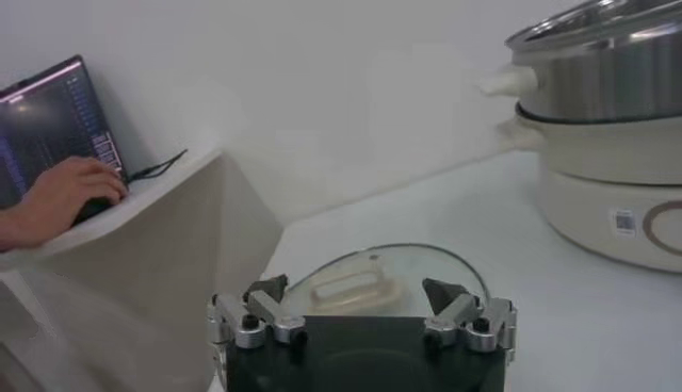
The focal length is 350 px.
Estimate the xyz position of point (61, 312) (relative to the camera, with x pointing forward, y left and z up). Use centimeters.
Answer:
(87.9, 71.3, -29.1)

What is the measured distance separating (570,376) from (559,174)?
0.18 m

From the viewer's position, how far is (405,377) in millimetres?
131

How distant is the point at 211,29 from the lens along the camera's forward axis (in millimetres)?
612

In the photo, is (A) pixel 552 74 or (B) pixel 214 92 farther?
(B) pixel 214 92

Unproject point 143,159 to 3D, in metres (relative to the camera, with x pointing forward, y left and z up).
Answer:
(0.714, 0.409, 0.078)

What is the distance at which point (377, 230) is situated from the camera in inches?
22.33

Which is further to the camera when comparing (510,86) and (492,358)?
(510,86)

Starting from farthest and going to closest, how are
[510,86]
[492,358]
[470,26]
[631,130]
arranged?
[470,26], [510,86], [631,130], [492,358]

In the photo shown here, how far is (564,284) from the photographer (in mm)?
333

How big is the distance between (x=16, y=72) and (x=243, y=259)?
22.40 inches

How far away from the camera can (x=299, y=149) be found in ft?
2.24

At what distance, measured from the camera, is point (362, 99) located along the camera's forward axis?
25.09 inches

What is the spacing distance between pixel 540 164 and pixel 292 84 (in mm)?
435

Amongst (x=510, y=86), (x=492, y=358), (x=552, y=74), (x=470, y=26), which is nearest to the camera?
(x=492, y=358)

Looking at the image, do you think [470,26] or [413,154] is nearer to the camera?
[470,26]

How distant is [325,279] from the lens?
1.237 ft

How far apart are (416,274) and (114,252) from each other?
717mm

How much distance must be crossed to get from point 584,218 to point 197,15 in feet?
2.13

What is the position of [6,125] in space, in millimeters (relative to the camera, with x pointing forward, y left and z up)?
(679, 656, 141)

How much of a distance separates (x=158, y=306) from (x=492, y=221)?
78.6 centimetres

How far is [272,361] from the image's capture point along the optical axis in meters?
0.14

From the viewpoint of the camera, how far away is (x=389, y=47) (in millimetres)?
600
